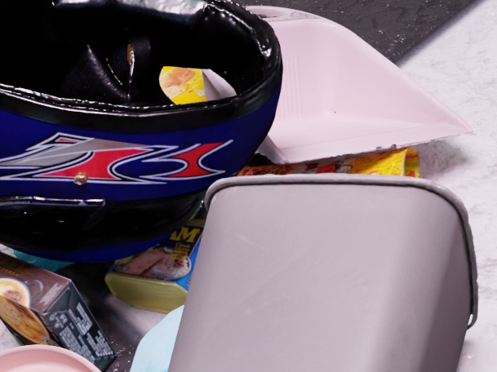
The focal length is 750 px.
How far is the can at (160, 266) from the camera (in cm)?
75.1
